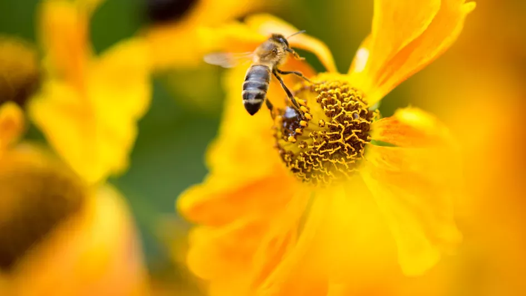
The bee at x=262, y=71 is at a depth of 140 mm.
